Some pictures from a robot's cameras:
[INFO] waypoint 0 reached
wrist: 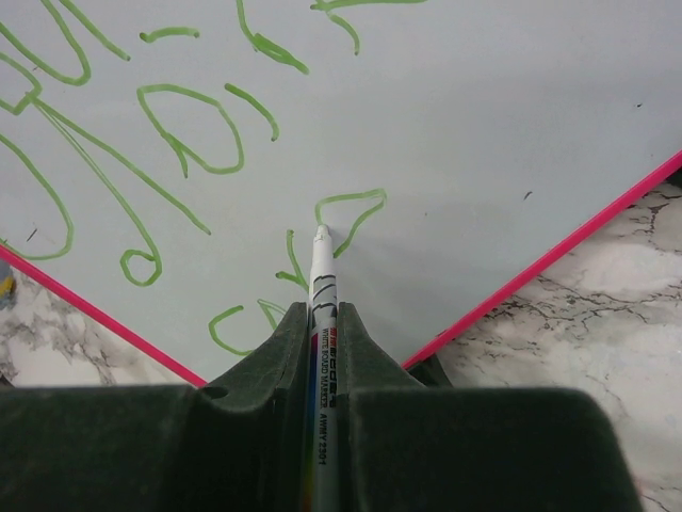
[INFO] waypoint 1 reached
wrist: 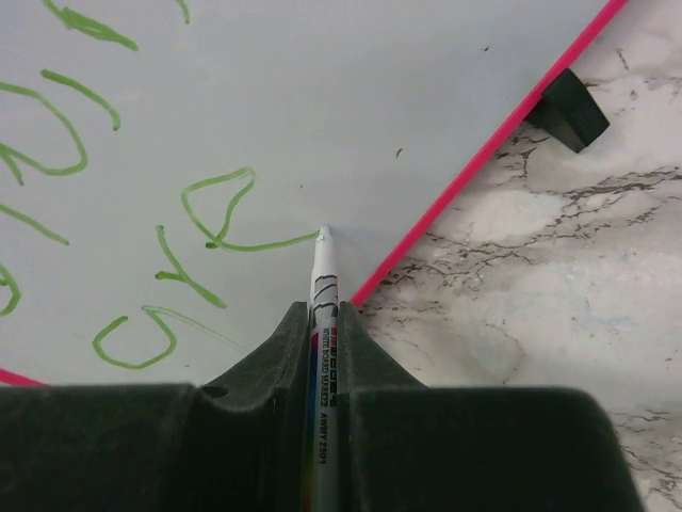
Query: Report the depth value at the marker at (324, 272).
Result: 6.2 inches.
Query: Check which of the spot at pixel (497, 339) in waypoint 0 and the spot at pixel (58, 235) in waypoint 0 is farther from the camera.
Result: The spot at pixel (497, 339) in waypoint 0.
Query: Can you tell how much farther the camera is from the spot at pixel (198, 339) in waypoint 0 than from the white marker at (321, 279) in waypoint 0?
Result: 2.2 inches.
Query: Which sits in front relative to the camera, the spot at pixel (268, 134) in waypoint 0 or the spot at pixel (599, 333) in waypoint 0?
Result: The spot at pixel (268, 134) in waypoint 0.
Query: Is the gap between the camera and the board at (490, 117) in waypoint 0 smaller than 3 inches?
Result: No.
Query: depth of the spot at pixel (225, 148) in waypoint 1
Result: 6.1 inches.
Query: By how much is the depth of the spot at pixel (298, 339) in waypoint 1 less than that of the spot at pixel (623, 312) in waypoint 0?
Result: 3.2 inches.
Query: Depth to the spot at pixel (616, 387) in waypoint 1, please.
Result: 6.9 inches.
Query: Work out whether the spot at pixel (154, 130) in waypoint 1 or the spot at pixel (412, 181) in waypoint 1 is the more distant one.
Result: The spot at pixel (412, 181) in waypoint 1.
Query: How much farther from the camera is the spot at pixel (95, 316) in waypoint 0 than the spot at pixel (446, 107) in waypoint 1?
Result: 1.3 inches.
